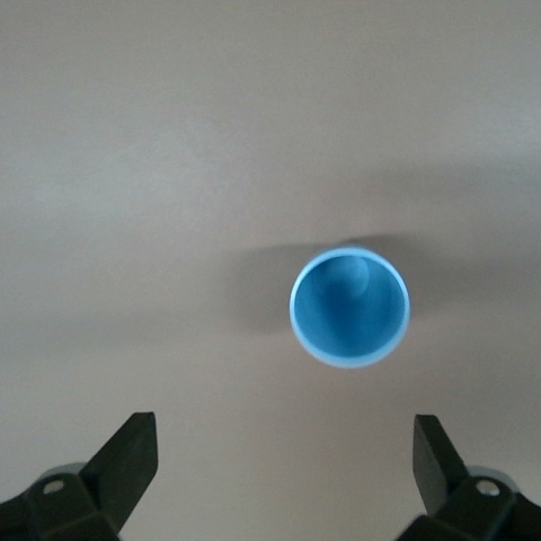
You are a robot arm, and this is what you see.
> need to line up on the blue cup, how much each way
Right 4.2 centimetres / up 2.6 centimetres
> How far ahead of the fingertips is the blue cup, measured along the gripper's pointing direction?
21.8 centimetres
